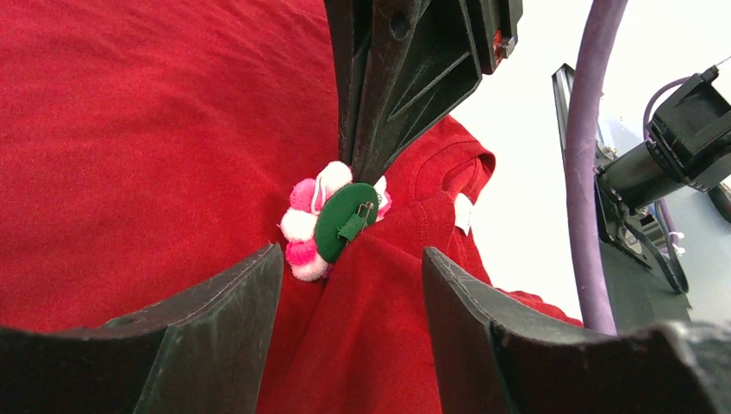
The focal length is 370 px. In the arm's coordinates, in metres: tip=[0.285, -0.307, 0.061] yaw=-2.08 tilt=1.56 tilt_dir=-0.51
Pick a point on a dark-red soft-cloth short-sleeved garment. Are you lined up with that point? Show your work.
Dark-red soft-cloth short-sleeved garment: pixel (168, 97)
Where the gripper would land if lowered straight down: (310, 295)
Gap right in the picture ≈ -0.096 m
Gap up in the picture ≈ 0.095 m
Picture right, in the arm's axes = (cos(yaw), sin(yaw)) = (cos(-2.08), sin(-2.08)) = (-0.487, -0.873)
Picture up, in the arm's axes = (-sin(yaw), cos(yaw)) = (0.873, -0.487)
Move = gap right × picture right + gap up × picture up = -0.096 × (-0.487, -0.873) + 0.095 × (0.873, -0.487) = (0.130, 0.038) m
New position = tip + move = (0.285, -0.307) + (0.130, 0.038) = (0.415, -0.269) m
Distance to move = √(0.130² + 0.038²) = 0.135 m
Lined up (within 0.02 m)? 0.135 ≥ 0.02, so no
